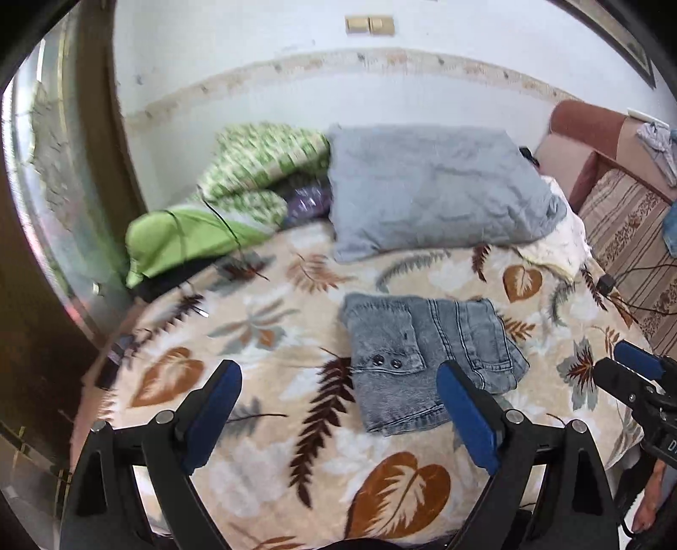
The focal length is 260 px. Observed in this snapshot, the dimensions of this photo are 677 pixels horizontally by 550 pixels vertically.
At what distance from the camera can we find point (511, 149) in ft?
1.95

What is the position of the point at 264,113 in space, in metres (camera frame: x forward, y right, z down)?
(0.826, -0.275, -0.618)

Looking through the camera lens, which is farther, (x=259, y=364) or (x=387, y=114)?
(x=387, y=114)

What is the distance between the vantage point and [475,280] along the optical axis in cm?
51.9

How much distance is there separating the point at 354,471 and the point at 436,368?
0.16 m

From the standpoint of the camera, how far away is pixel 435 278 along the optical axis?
1.760 feet

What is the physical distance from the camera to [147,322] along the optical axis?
1.462 ft

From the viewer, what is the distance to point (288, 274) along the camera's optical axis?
575 mm

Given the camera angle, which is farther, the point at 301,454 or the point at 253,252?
the point at 253,252

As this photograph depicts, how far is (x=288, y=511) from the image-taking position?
204mm

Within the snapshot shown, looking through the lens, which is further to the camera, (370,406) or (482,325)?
(482,325)

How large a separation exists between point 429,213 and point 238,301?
468mm

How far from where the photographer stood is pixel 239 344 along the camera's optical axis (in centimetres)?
42.0

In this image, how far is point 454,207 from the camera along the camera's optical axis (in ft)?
1.83

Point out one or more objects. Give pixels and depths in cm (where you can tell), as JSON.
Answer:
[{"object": "black adapter", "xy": [607, 282]}, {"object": "striped sofa", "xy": [627, 236]}, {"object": "glass door", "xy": [54, 177]}, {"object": "grey pillow", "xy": [436, 190], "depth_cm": 57.4}, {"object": "grey-blue denim pants", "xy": [428, 355], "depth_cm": 31.0}, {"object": "leaf-patterned blanket", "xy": [270, 330], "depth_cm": 44.0}]

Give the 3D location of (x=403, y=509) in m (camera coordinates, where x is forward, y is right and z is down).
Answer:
(0.203, 0.077, 0.269)

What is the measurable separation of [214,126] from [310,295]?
84.0 centimetres

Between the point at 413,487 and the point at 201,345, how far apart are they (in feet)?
1.35
